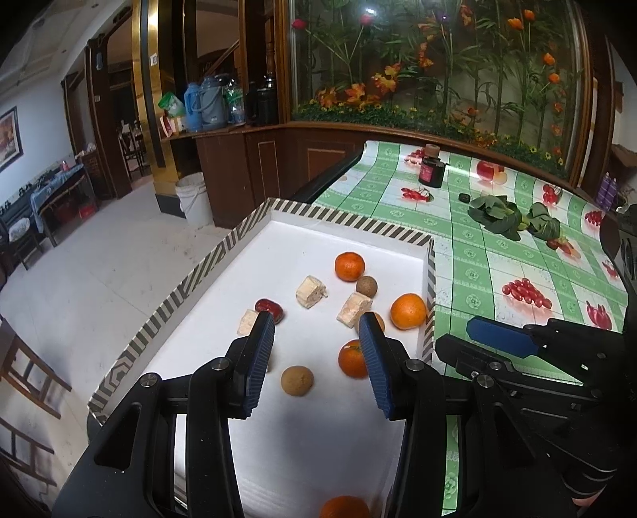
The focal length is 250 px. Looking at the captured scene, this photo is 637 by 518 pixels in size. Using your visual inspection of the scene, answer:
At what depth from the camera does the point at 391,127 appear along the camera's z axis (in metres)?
1.116

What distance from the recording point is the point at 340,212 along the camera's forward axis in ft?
0.998

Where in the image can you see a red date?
[270,309]

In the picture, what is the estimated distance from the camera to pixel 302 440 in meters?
0.141

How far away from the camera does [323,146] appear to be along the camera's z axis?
1284 millimetres

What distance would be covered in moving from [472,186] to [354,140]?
859mm

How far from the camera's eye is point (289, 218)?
33.3 cm

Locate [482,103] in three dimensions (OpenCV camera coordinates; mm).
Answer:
(885, -831, 874)

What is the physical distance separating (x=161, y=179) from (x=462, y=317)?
231.8 cm

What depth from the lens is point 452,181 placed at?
0.514m

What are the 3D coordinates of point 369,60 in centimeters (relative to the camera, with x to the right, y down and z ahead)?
(27.8, -104.2, 94.4)

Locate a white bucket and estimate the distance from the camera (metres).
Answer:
[193,197], 1.624 metres

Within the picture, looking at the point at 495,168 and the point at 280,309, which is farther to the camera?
the point at 495,168

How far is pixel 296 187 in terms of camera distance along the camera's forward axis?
153.2 centimetres

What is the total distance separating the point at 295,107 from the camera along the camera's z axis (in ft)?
4.079

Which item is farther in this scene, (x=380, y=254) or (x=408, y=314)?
(x=380, y=254)

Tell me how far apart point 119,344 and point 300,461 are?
1385 millimetres

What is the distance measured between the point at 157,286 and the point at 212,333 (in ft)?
4.628

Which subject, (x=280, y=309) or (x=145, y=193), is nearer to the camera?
(x=280, y=309)
